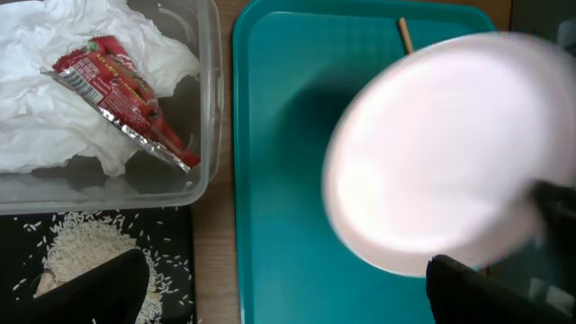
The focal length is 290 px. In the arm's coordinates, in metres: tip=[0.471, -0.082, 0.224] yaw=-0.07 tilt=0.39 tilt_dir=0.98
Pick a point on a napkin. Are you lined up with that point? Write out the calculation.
Napkin: pixel (54, 117)
Going straight down, the gripper lands at: (245, 169)
Gap right in the image ≈ -0.167 m
Gap up in the image ≈ 0.051 m
Image right, in the arm's axes = (cos(yaw), sin(yaw)) = (cos(-0.07), sin(-0.07)) = (0.998, -0.070)
Image up, in the arm's axes = (-sin(yaw), cos(yaw)) = (0.070, 0.998)
Move = gap right × image right + gap up × image up = -0.167 × (0.998, -0.070) + 0.051 × (0.070, 0.998) = (-0.163, 0.063) m
New position = tip + move = (0.471, -0.082) + (-0.163, 0.063) = (0.308, -0.019) m
Distance to move = √((-0.163)² + 0.063²) = 0.175 m
Lined up (within 0.02 m)? 0.175 ≥ 0.02, so no
